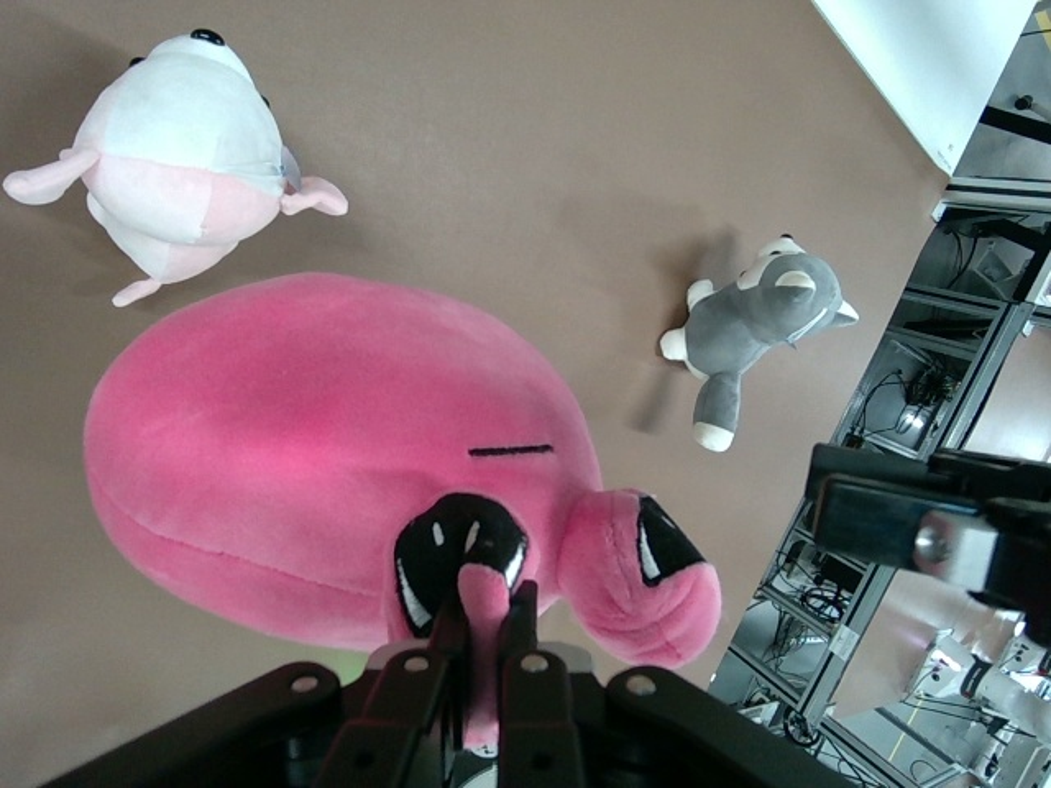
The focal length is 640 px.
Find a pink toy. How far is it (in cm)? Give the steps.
Position in the image: (322, 452)
Endpoints: (85, 427), (655, 503)
Apparent span = √((655 − 85)² + (503 − 427)²) = 575 px
Real span ≈ 17.4 cm
Distance from the camera = focal length × real span / apparent span = 640 × 17.4 / 575 = 19.4 cm
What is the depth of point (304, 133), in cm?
49.9
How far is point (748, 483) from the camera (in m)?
1.056
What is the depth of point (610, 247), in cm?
71.4
